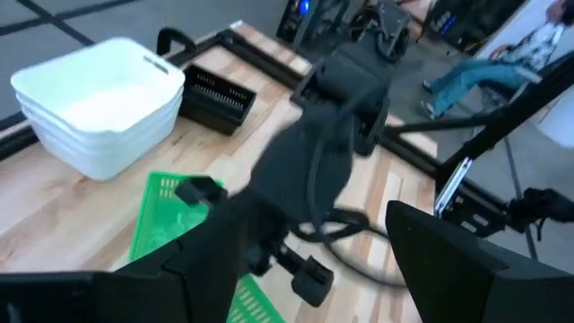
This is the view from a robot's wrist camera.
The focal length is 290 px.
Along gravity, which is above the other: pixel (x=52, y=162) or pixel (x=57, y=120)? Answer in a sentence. The one that's higher is pixel (x=57, y=120).
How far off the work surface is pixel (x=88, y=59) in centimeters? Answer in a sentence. Measured up from the work surface, pixel (x=88, y=59) is at 11.1cm.
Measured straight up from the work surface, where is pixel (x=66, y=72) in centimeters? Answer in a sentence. Measured up from the work surface, pixel (x=66, y=72) is at 10.6cm.
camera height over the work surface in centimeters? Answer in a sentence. The camera is 45.1cm above the work surface.
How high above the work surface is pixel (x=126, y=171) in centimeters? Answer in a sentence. Measured up from the work surface, pixel (x=126, y=171) is at 0.0cm.
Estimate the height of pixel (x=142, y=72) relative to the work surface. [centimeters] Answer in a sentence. Measured up from the work surface, pixel (x=142, y=72) is at 7.8cm.
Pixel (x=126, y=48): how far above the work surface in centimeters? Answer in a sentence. Pixel (x=126, y=48) is 11.3cm above the work surface.
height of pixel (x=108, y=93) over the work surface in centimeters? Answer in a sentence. Relative to the work surface, the height of pixel (x=108, y=93) is 4.6cm.
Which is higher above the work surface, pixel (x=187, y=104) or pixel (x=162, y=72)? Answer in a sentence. The one that's higher is pixel (x=162, y=72).
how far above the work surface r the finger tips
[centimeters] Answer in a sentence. To bring its tips level with the work surface, the hand must descend 36.6cm.
